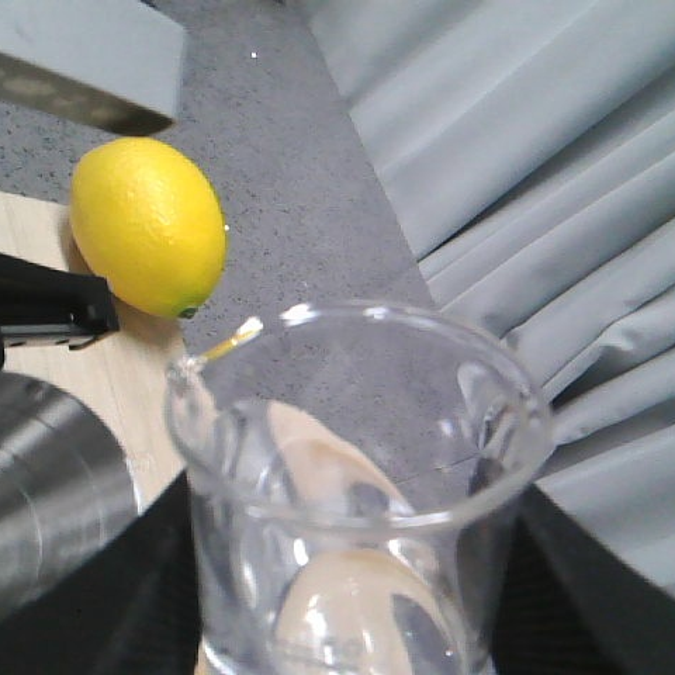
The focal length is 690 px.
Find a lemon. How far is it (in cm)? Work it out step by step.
Pixel: (146, 218)
Edges: (72, 227), (224, 227)
Apparent size = 224 - 72 = 152 px
Real size: about 6.5 cm
Distance from the camera = focal length * real size / apparent size = 690 * 6.5 / 152 = 29.5 cm
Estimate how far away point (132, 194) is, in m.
0.293
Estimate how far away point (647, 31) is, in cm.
55.9
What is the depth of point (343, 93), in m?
0.745
